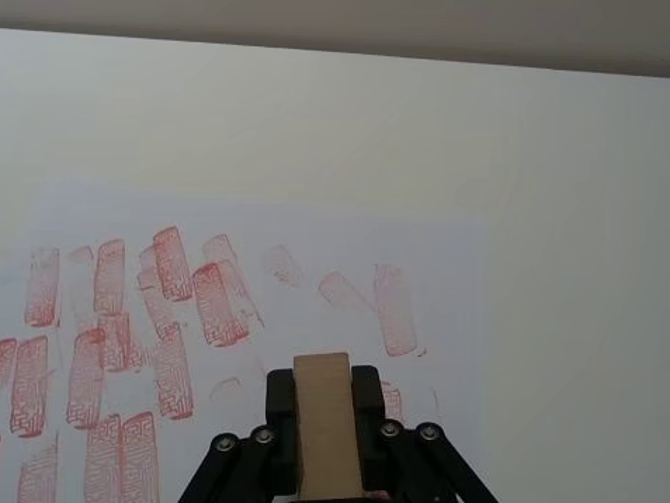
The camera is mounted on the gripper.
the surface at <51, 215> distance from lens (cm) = 25.9
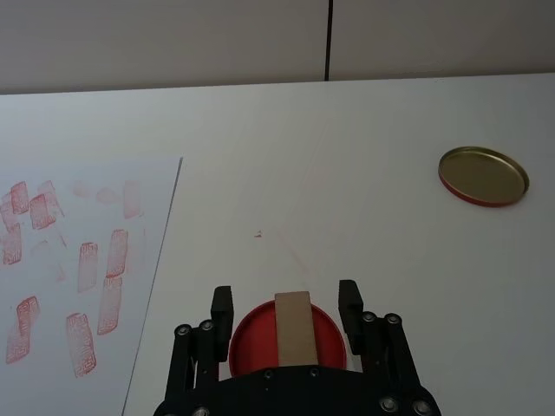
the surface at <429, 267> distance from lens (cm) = 23.3
